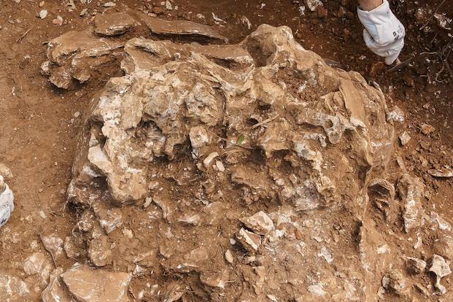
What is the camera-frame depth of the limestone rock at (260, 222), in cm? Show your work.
Edge pixels: (245, 227), (269, 216)
Physical size across the line of sight ≈ 9.6 cm
Size in the image = √((269 − 245)² + (227 − 216)²) = 26 px
Focal length ≈ 580 px
Depth = focal length × physical size / size in the image = 580 × 9.6 / 26 = 214.2 cm
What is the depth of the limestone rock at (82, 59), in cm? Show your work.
Edge pixels: (41, 70), (124, 41)
Physical size across the line of sight ≈ 39.5 cm
Size in the image = √((124 − 41)² + (70 − 41)²) = 88 px
Depth = focal length × physical size / size in the image = 580 × 39.5 / 88 = 260.3 cm
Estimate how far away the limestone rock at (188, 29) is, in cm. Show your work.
Edge pixels: (145, 24), (222, 35)
Physical size across the line of sight ≈ 37.6 cm
Size in the image = √((222 − 145)² + (35 − 24)²) = 78 px
Depth = focal length × physical size / size in the image = 580 × 37.6 / 78 = 279.6 cm
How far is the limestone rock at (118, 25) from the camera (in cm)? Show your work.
Edge pixels: (94, 25), (138, 23)
Physical size across the line of sight ≈ 20.9 cm
Size in the image = √((138 − 94)² + (25 − 23)²) = 44 px
Depth = focal length × physical size / size in the image = 580 × 20.9 / 44 = 275.5 cm
